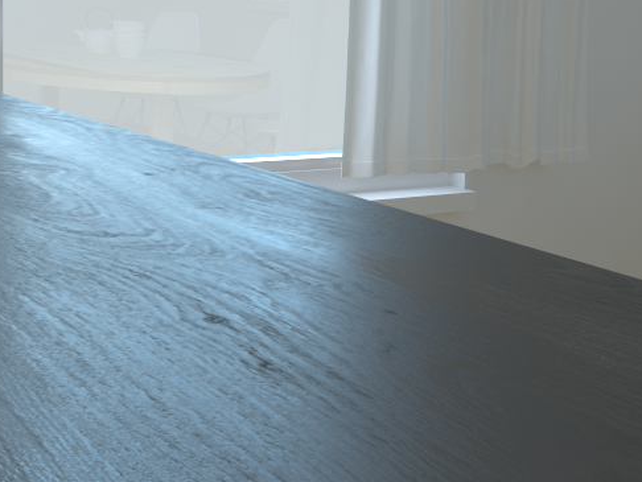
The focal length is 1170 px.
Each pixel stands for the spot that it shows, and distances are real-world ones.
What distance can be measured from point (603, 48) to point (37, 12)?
165 cm

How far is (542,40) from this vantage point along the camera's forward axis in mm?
3077

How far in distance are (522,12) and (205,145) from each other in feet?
2.96

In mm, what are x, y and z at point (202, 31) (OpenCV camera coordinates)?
(-279, -498, 2738)

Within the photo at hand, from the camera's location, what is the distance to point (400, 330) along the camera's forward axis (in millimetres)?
441

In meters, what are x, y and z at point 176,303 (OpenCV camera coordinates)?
(-0.06, 0.02, 0.46)

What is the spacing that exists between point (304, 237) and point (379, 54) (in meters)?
2.27

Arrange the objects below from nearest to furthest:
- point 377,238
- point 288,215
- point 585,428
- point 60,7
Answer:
point 585,428
point 377,238
point 288,215
point 60,7

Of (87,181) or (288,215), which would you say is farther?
(87,181)

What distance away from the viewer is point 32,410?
1.12 ft

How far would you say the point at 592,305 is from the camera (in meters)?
0.49

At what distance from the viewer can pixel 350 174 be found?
287cm

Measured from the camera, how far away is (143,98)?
2686mm

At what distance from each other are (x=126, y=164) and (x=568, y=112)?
2566mm

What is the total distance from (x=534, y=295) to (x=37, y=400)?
0.77 ft

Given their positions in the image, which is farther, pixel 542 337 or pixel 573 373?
pixel 542 337

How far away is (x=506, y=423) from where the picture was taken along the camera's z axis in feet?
1.16

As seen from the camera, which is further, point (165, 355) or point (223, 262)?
point (223, 262)

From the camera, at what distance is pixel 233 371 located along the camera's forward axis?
385 millimetres

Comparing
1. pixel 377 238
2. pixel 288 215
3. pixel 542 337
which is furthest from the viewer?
pixel 288 215

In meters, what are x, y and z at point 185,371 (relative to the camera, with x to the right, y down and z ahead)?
(-0.04, 0.04, 0.38)

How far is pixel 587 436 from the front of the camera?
35 centimetres

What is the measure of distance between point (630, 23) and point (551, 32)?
0.39 m
